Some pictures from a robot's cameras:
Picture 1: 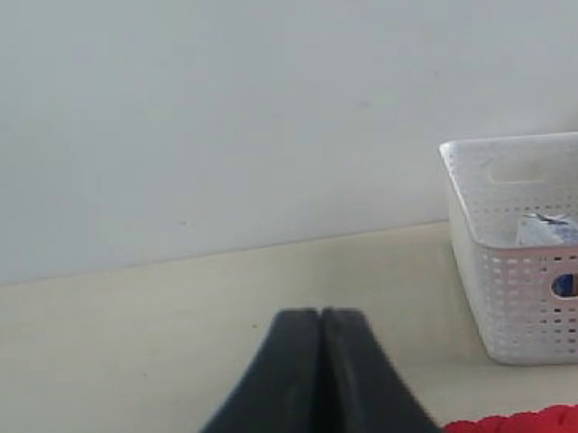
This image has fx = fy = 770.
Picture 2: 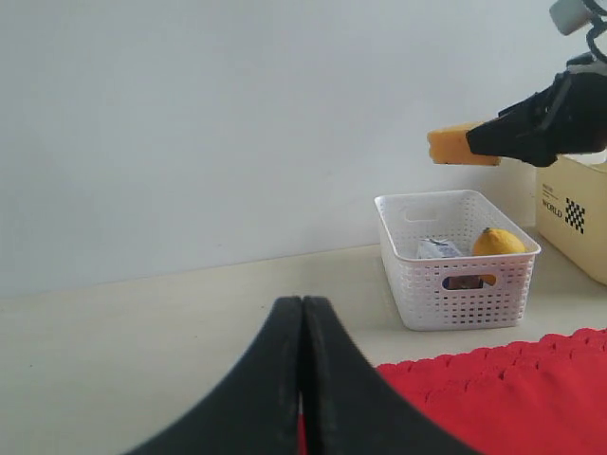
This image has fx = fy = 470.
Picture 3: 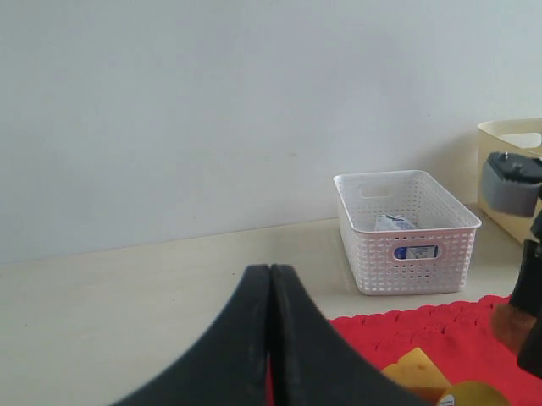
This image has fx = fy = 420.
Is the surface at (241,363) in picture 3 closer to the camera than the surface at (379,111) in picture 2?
yes

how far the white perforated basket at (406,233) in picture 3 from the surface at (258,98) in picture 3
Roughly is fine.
about 270 mm

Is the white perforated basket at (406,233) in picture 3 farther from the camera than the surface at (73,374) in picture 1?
no

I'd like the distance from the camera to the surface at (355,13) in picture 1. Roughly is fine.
about 563 mm

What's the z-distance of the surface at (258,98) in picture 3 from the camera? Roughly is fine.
about 566 mm

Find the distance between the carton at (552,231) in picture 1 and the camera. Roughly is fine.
about 532 mm

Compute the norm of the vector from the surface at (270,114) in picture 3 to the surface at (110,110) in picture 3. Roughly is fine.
about 212 mm

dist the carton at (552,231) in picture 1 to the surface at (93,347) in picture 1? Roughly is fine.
about 321 mm

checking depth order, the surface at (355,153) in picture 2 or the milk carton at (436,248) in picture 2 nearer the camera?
the milk carton at (436,248) in picture 2

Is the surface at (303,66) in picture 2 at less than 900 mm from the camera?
yes

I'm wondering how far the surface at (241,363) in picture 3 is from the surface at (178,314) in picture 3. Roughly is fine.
about 412 mm

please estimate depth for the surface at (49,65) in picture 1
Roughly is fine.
about 564 mm

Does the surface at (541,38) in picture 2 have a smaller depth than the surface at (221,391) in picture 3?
no

